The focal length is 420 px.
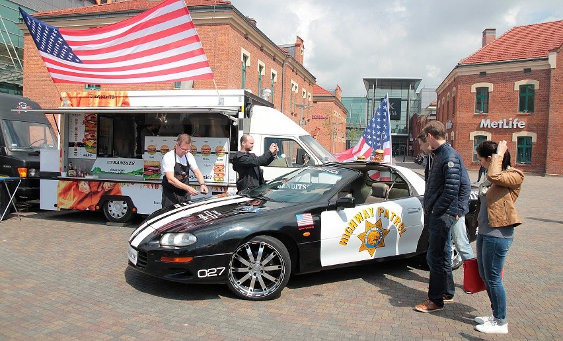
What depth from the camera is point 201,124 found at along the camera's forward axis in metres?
8.85

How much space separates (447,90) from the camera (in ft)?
136

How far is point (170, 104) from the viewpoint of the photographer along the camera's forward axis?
338 inches

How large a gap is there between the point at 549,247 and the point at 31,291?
8353mm

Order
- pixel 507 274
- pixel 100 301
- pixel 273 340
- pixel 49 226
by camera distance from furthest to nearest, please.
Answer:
pixel 49 226, pixel 507 274, pixel 100 301, pixel 273 340

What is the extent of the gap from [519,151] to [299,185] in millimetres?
32885

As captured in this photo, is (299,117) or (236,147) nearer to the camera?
(236,147)

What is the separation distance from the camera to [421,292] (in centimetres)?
503

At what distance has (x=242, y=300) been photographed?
4.59 m

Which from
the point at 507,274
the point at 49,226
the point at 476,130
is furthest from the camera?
the point at 476,130

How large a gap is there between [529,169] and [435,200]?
109 feet

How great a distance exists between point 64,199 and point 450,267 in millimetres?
7834

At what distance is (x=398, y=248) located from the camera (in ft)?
17.7

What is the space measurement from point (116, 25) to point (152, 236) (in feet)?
19.8

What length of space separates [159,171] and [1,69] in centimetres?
2605

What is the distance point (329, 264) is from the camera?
4.96 meters

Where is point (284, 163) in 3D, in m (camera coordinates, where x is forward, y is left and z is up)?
(8.54, -0.06, 0.14)

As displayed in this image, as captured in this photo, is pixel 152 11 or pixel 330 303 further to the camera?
pixel 152 11

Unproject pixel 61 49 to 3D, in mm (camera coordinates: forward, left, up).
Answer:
(9242, 4886, 2681)

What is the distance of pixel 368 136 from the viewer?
13836 millimetres

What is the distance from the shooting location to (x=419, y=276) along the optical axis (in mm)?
5691

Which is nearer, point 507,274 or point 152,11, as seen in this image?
point 507,274

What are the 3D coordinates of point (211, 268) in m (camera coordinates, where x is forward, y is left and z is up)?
(4.41, 0.74, -1.04)
